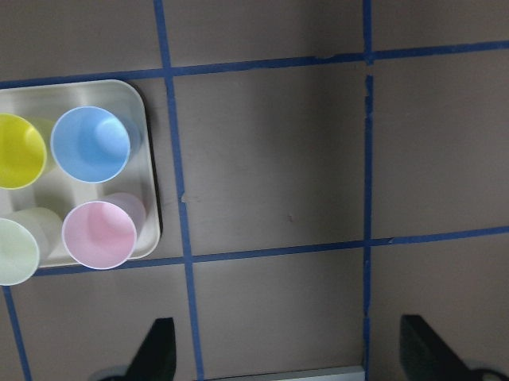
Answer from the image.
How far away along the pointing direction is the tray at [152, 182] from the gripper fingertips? ~0.299m.
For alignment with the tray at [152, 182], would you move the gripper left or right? Left.
